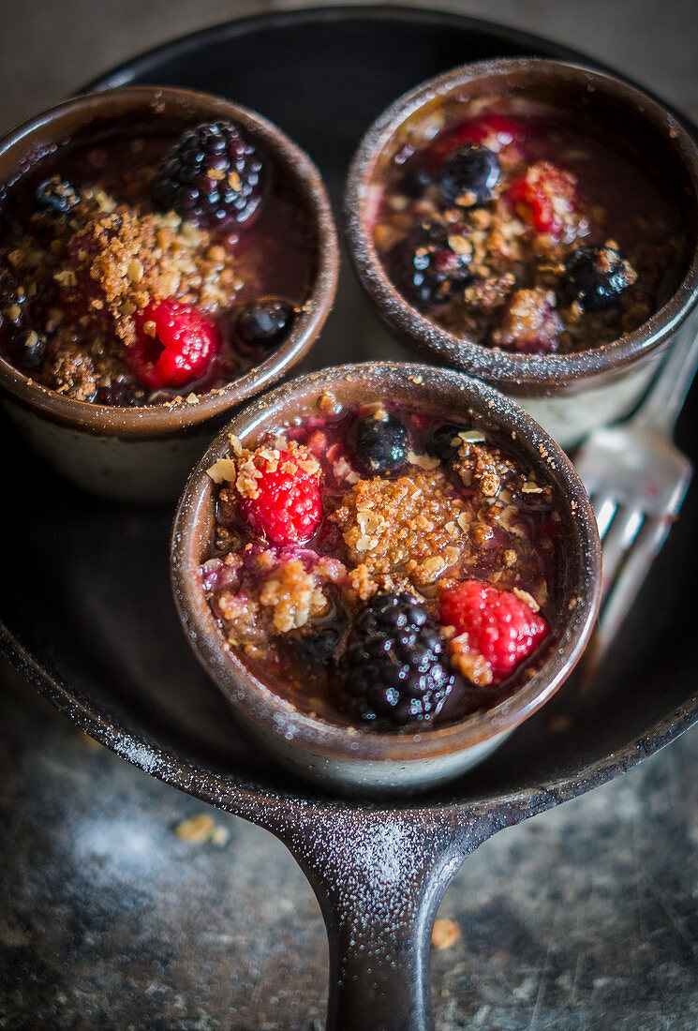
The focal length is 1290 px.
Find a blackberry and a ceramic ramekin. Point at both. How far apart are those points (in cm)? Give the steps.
Blackberry: pixel (393, 664), depth ≈ 23.4 cm
Ceramic ramekin: pixel (372, 746), depth ≈ 23.3 cm
Gap across the image ≈ 1.5 cm
Depth gap = 23.4 - 23.3 = 0.1 cm
Total distance = sqrt(gap across the image^2 + depth gap^2) = sqrt(1.5^2 + 0.1^2) = 1.5 cm
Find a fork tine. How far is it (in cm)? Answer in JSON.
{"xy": [628, 583], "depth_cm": 29.6}
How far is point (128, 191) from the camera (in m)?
0.289
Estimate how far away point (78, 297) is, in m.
0.272
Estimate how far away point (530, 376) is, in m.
0.264
